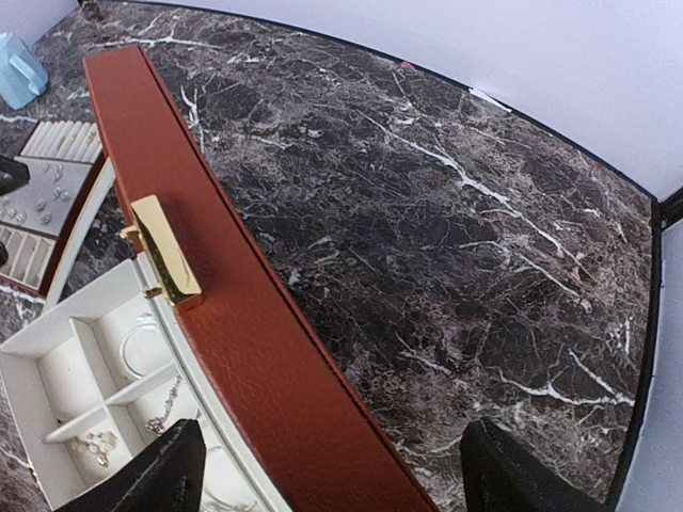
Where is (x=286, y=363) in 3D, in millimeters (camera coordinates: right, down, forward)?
(-11, 25, 84)

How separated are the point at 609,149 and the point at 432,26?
0.995 feet

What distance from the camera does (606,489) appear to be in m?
0.25

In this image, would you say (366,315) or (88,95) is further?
(88,95)

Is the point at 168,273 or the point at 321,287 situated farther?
the point at 321,287

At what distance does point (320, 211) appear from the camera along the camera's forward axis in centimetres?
34.6

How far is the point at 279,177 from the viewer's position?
358 mm

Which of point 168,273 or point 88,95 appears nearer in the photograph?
point 168,273

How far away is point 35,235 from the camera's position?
0.983 feet

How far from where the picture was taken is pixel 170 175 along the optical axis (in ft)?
0.33

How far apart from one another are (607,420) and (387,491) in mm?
354

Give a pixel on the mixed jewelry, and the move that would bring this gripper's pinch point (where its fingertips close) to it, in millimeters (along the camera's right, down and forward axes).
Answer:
(43, 202), offset (-317, -112, 219)

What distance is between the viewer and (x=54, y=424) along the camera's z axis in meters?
0.25

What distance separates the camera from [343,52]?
439 millimetres

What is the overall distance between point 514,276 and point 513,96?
0.27m

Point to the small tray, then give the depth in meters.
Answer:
[59, 140], 0.346 meters

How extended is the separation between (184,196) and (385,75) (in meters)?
0.41

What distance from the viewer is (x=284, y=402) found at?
8.0 centimetres

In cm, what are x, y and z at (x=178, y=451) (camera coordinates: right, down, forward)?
(-3.7, 4.7, 7.5)
